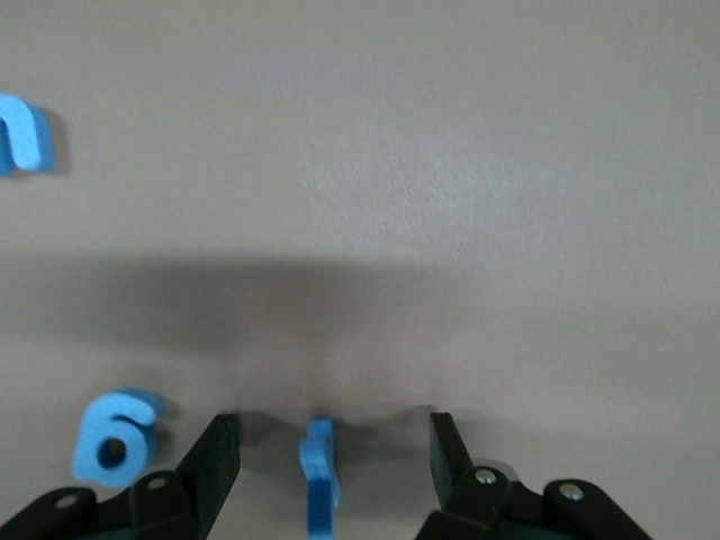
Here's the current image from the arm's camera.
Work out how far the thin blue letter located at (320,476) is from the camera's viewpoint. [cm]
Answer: 13.5 cm
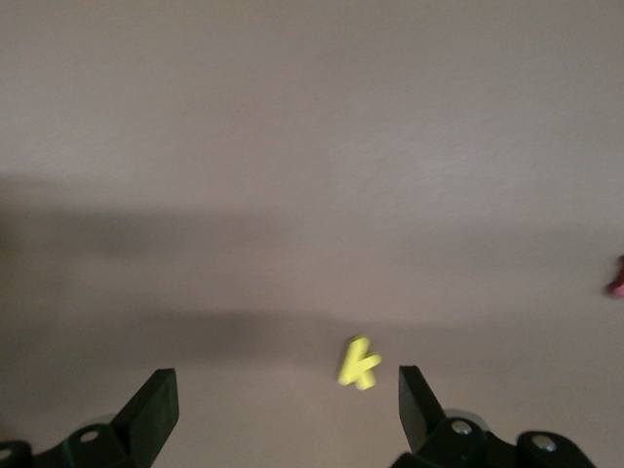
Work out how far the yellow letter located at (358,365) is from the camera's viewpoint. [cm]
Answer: 26.8 cm
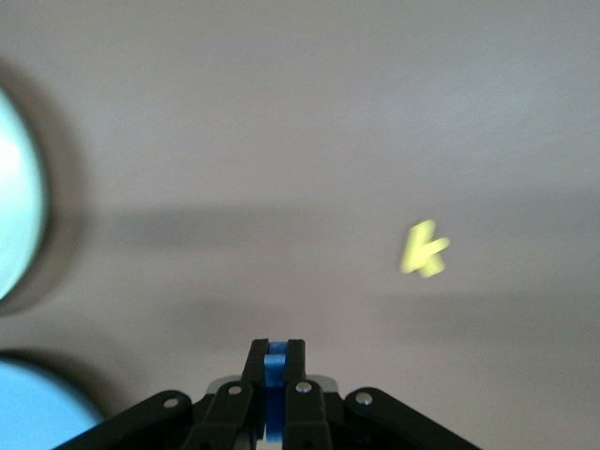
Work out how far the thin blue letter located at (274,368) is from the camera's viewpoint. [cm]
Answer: 13.4 cm
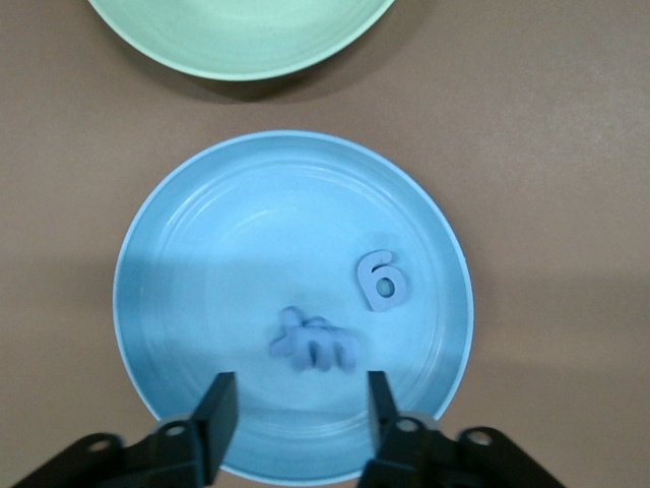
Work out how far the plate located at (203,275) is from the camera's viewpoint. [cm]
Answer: 23.7 cm
